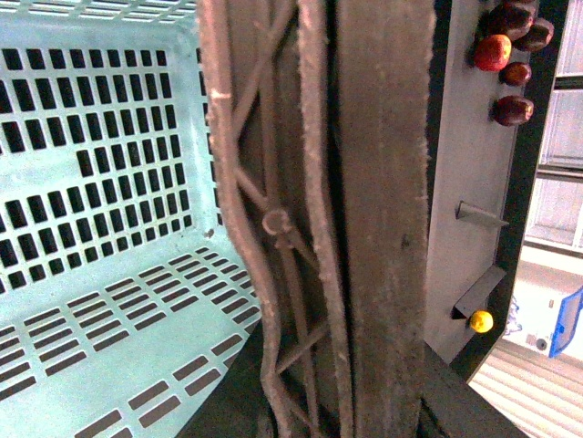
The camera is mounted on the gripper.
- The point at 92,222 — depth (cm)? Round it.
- 30 cm
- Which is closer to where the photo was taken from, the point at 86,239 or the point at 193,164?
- The point at 86,239
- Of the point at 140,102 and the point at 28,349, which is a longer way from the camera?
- The point at 140,102
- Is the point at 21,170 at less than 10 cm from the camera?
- No
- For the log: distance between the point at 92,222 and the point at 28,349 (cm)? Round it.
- 10 cm
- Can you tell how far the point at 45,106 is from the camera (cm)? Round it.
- 26 cm
